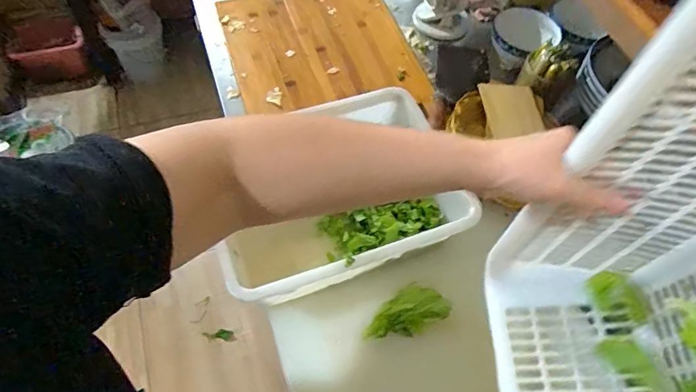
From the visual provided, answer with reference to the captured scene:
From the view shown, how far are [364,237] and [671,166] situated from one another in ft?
1.27

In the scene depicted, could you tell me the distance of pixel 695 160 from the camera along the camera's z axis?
33.9cm

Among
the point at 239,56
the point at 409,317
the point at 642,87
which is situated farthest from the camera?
the point at 239,56

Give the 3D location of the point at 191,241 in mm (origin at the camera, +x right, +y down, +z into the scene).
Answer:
(-111, 33, 340)

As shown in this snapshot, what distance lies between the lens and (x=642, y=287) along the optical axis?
51.9 cm

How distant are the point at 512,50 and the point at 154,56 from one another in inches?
55.94

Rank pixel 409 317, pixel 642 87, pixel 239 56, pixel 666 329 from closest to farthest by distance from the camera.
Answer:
pixel 642 87 → pixel 666 329 → pixel 409 317 → pixel 239 56

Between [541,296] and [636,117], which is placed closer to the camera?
[636,117]

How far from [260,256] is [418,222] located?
226 millimetres

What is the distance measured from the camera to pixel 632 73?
282mm

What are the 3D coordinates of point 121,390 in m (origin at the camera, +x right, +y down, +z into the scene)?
(-0.156, 0.134, 0.328)

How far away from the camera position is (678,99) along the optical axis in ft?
0.94

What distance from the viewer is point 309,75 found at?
2.943 ft

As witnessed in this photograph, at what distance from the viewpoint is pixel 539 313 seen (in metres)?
0.56

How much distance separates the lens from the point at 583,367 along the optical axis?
52.5 cm

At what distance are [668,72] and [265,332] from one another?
1334 mm

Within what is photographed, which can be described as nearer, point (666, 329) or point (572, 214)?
point (572, 214)

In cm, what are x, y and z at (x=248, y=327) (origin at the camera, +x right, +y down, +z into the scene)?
(-29.5, 39.2, 142.1)

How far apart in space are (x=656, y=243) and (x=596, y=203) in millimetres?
156

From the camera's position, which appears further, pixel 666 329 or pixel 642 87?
pixel 666 329

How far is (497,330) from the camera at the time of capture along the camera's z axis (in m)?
0.54

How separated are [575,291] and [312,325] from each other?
1.041ft

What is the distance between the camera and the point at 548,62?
2.624ft
